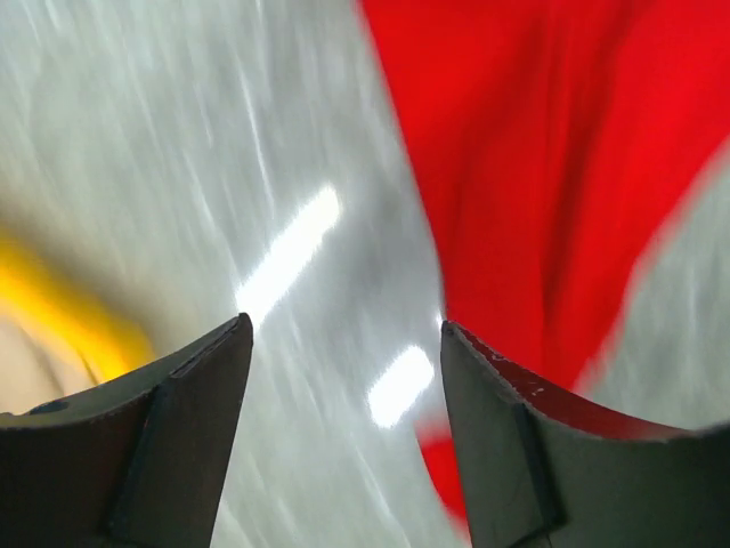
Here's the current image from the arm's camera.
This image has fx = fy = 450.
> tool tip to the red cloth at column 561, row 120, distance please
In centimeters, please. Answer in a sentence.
The straight-line distance between the gripper tips and the red cloth is 21.6 centimetres.
